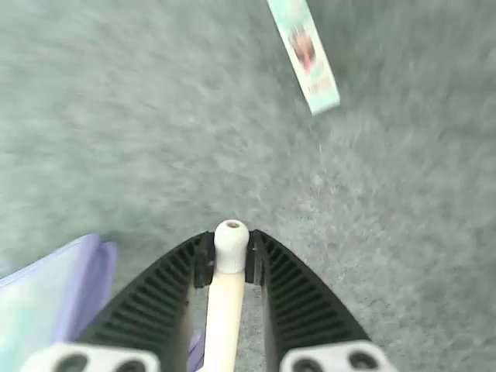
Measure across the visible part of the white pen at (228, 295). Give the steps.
Physical size ~ 1.3 cm
Opposite edges: (208, 294), (242, 297)
Size in the image = sqrt((242 - 208)**2 + (297 - 294)**2) = 34 px
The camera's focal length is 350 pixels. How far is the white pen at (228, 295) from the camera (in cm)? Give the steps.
Distance from the camera = focal length * physical size / size in the image = 350 * 1.3 / 34 = 13.4 cm
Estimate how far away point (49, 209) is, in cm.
24.8
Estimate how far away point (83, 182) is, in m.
0.238
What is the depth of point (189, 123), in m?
0.215
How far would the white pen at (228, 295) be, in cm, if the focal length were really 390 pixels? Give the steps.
Distance from the camera = focal length * physical size / size in the image = 390 * 1.3 / 34 = 14.9 cm
